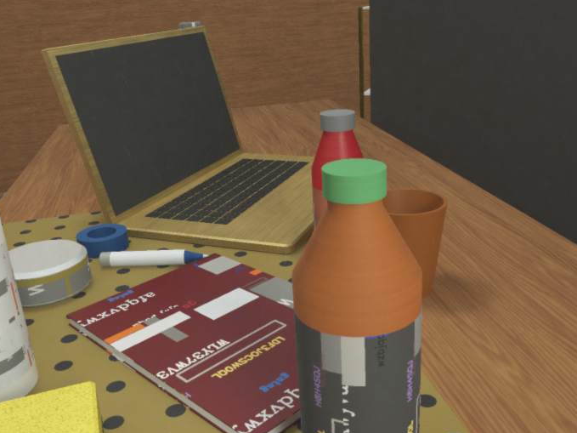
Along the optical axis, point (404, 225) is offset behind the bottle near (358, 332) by 21.2 cm.
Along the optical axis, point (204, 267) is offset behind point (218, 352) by 14.2 cm.
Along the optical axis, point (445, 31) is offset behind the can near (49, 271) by 52.8 cm.
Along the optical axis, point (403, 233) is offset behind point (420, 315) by 19.7 cm.
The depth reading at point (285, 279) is 57.5 cm.
